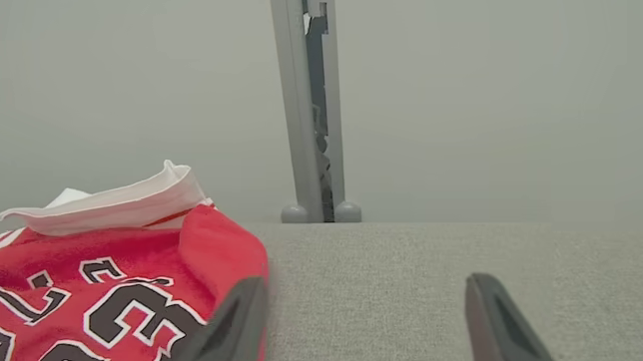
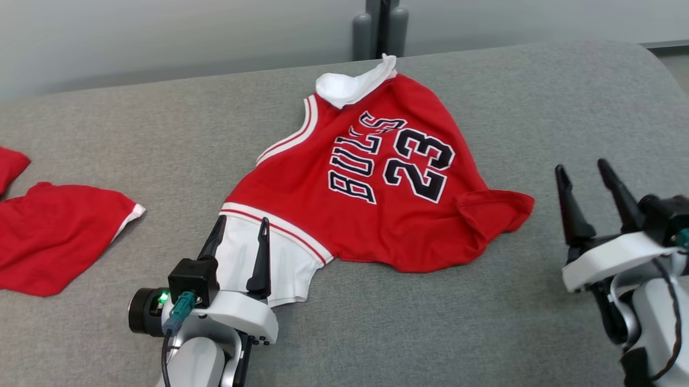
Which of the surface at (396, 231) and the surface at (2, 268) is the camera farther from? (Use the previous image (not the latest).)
surface at (396, 231)
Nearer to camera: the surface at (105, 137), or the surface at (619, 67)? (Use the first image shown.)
surface at (619, 67)
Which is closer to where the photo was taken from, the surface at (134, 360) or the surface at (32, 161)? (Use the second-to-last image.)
surface at (134, 360)
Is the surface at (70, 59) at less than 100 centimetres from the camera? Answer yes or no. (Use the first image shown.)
Yes.
